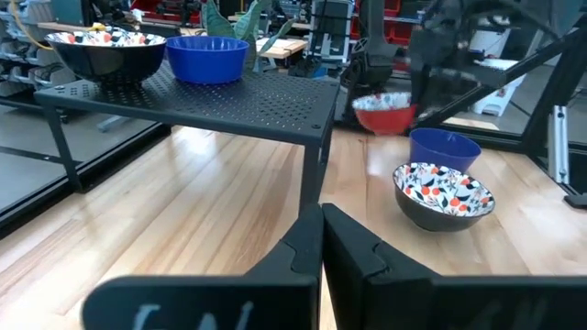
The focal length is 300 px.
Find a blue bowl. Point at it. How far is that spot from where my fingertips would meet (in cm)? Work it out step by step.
Where the fingertips would meet: pixel (323, 219), depth ~ 11.0 cm
Blue bowl: pixel (206, 58), depth ~ 37.0 cm
Ahead = object depth - fingertip depth = 37.0 - 11.0 = 26.0 cm
Right of the fingertips ~ -12.1 cm
Down from the fingertips ~ -15.6 cm
Distance = sqrt(ahead**2 + right**2 + down**2) = sqrt(26.0**2 + (-12.1)**2 + (-15.6)**2) = 32.6 cm
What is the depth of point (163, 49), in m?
0.349
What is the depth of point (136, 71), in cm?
33.1
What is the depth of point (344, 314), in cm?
7.7
